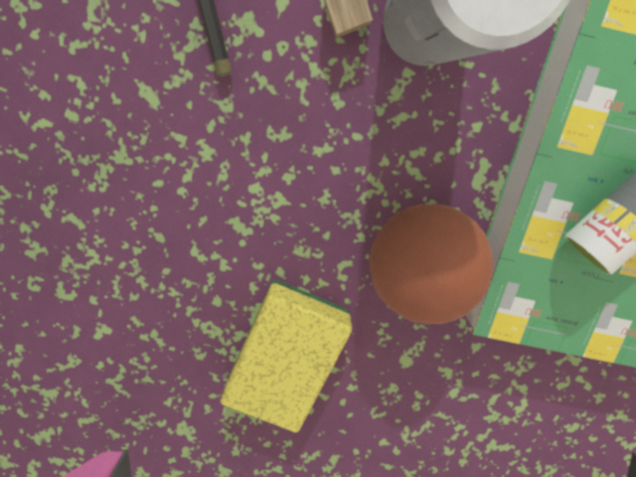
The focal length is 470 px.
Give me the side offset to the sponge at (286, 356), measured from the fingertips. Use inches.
The sideways correction needed to align the end effector with the sponge at (286, 356) is 1.3 inches left.
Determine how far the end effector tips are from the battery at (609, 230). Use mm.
Right now, the battery at (609, 230) is 240 millimeters from the gripper tips.
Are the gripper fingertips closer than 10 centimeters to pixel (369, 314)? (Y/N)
N
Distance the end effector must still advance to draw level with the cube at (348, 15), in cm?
Looking down the gripper's axis, the fingertips are behind the cube at (348, 15) by 22.5 centimeters.
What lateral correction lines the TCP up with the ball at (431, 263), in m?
Compared with the fingertips, the ball at (431, 263) sits off to the side by 0.050 meters right.
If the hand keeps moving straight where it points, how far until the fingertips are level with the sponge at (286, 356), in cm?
Ignoring sideways offset, the sponge at (286, 356) is ahead of the fingertips along the gripper's pointing direction by 22.2 centimeters.
